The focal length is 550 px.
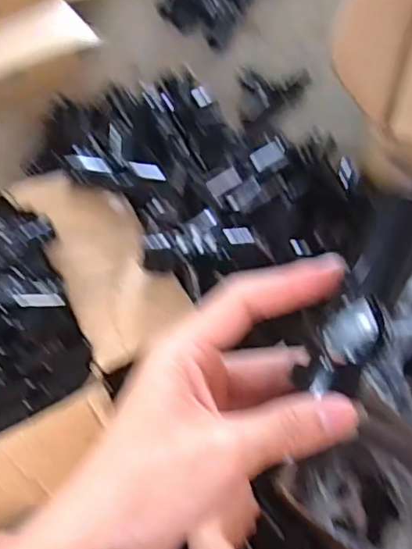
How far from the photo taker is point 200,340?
0.242 m

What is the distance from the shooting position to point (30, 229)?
0.667 m

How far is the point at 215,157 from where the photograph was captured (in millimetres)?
812

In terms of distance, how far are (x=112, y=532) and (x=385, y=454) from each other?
1.838ft

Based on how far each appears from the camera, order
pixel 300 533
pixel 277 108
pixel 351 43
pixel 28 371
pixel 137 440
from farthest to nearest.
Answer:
pixel 277 108 > pixel 351 43 > pixel 300 533 > pixel 28 371 > pixel 137 440

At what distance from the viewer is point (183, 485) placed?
204mm

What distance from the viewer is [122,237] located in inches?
28.68

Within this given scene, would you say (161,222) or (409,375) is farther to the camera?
(409,375)

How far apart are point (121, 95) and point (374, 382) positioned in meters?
0.559

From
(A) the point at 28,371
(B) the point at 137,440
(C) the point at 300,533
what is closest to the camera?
(B) the point at 137,440

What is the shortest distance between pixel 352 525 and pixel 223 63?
75.3cm

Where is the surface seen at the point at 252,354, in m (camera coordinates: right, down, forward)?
(0.023, 0.040, 0.267)

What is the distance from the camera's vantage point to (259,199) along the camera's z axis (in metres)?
0.767

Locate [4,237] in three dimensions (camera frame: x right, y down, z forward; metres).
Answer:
(-0.238, -0.042, 0.646)

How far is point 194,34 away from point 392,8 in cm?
33.5

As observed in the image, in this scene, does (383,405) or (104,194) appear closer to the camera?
(383,405)

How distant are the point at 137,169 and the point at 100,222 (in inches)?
3.25

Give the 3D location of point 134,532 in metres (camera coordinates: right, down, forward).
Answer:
(-0.028, 0.100, 0.200)

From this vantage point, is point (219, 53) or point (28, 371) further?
point (219, 53)

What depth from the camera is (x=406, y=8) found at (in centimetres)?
82.9

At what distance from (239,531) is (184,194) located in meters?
0.416

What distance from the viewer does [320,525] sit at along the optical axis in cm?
63.7

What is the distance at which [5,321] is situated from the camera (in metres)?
0.613
